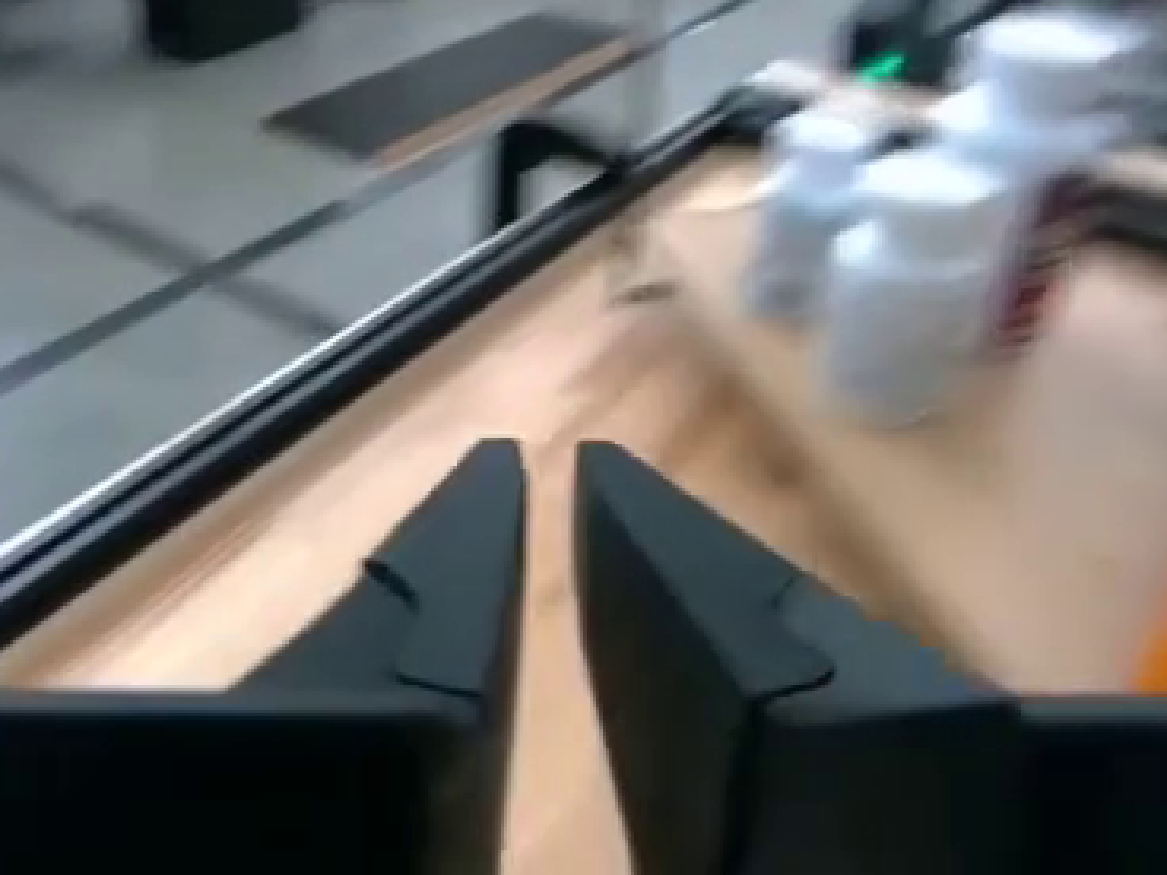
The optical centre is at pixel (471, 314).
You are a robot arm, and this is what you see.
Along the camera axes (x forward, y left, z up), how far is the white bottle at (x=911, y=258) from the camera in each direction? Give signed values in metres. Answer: [0.401, -0.173, 0.021]
